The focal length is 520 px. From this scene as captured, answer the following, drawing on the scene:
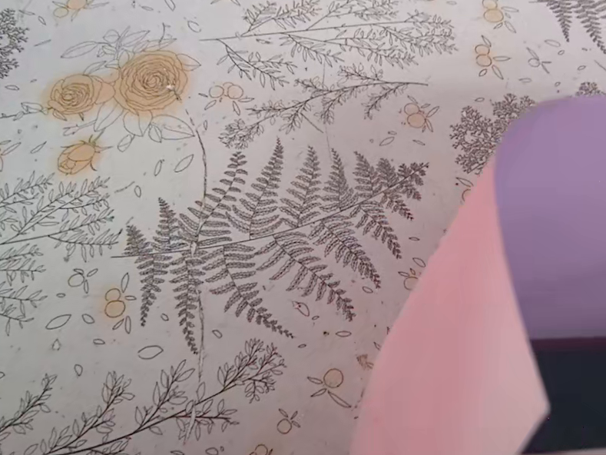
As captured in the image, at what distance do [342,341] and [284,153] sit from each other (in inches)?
3.99

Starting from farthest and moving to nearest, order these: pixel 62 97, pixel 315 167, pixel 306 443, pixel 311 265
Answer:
1. pixel 62 97
2. pixel 315 167
3. pixel 311 265
4. pixel 306 443

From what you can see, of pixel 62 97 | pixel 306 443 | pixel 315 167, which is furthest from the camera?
pixel 62 97

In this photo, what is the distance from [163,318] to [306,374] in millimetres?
71

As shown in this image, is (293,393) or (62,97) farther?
(62,97)

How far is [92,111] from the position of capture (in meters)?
0.308

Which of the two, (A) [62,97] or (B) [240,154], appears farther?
(A) [62,97]

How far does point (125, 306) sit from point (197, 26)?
164 mm

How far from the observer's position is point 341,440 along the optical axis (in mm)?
227

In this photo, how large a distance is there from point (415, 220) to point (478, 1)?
157 mm

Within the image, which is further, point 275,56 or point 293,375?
point 275,56

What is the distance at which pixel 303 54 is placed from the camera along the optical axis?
31.3cm

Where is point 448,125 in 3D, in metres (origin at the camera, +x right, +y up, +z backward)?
(0.084, 0.054, -0.285)

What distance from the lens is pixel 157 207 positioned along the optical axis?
281 millimetres

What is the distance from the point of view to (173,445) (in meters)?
0.235

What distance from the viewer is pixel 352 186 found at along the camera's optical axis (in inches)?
10.83

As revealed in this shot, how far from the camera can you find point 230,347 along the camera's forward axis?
0.817 feet

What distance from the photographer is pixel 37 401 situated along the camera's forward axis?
0.249m

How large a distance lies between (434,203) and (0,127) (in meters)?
0.237

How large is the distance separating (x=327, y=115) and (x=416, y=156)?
0.056 m

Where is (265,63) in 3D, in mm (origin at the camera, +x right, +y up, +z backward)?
(-21, 92, -312)

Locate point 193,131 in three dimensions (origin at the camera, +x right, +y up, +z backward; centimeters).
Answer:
(-5.8, 5.0, -29.8)

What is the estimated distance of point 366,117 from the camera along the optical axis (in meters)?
0.291
